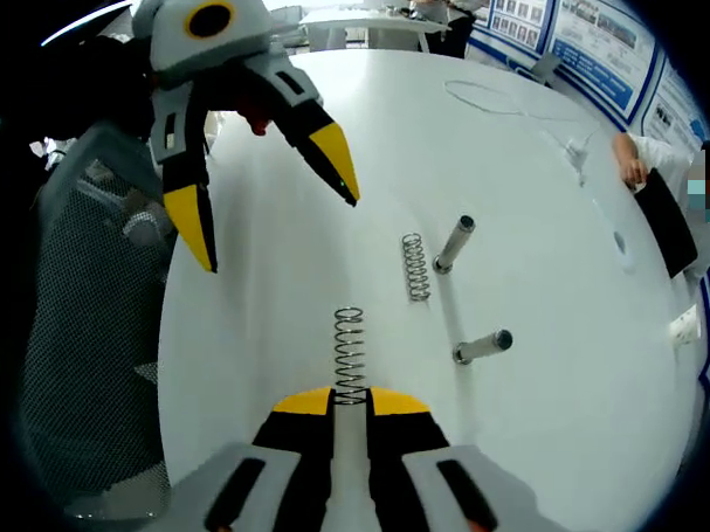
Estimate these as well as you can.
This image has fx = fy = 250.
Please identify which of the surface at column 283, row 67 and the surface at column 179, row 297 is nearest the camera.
surface at column 283, row 67

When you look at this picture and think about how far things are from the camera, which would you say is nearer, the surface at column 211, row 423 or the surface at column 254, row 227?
surface at column 211, row 423

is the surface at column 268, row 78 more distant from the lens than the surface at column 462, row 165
nope

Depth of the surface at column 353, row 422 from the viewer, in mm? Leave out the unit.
141

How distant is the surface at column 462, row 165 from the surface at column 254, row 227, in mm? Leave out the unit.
236

